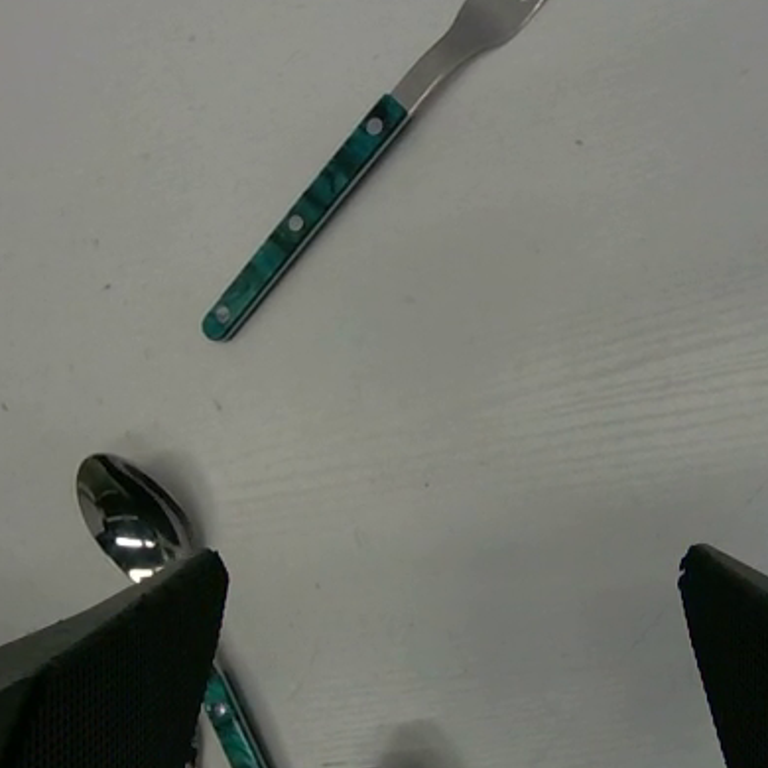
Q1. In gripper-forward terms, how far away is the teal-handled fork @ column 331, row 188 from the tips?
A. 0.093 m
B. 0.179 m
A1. B. 0.179 m

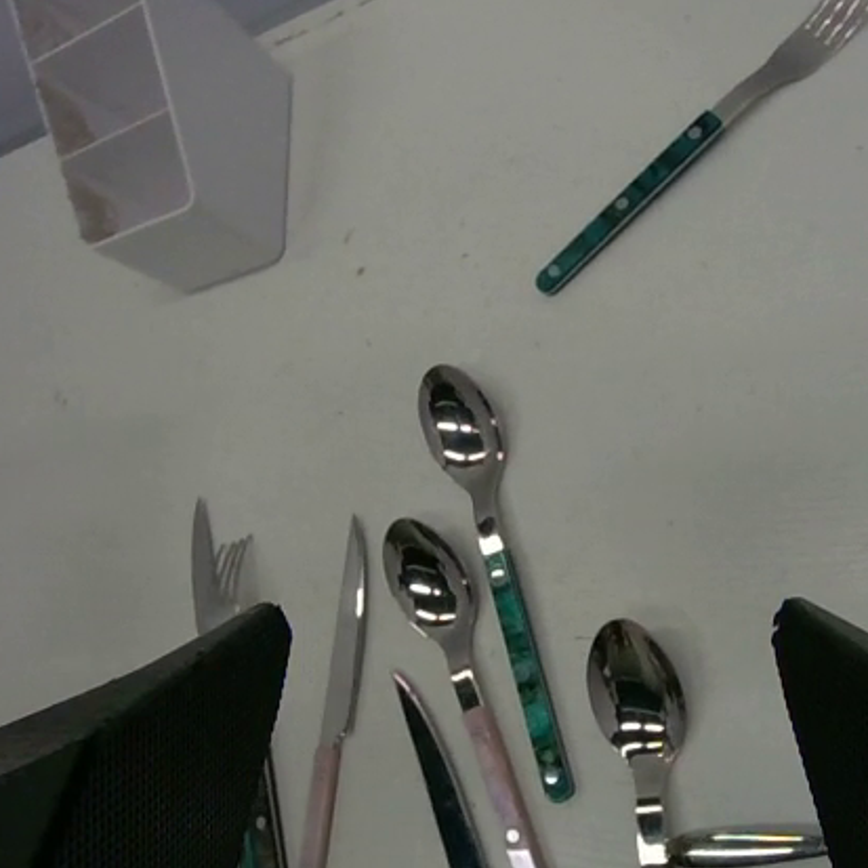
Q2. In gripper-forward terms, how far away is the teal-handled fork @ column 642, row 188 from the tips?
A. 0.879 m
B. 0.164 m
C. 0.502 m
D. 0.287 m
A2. D. 0.287 m

